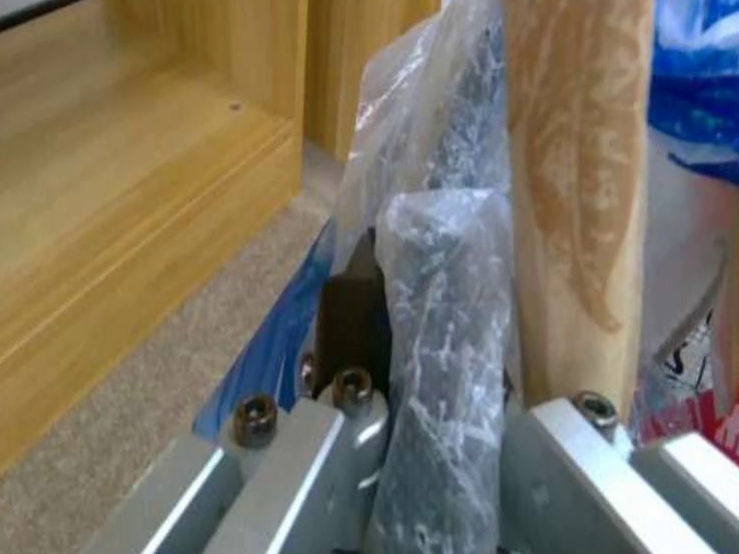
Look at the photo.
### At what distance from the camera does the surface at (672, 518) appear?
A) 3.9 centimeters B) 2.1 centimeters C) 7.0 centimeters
C) 7.0 centimeters

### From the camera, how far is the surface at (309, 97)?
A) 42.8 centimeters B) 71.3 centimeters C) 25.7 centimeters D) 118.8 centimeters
B) 71.3 centimeters

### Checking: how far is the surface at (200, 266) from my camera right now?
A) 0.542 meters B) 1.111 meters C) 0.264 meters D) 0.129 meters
A) 0.542 meters

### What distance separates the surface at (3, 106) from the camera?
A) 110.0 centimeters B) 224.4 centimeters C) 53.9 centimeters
C) 53.9 centimeters

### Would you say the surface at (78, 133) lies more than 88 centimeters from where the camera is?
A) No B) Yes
A) No

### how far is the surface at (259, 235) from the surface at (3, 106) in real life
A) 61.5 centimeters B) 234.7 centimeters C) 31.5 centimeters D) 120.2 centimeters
C) 31.5 centimeters

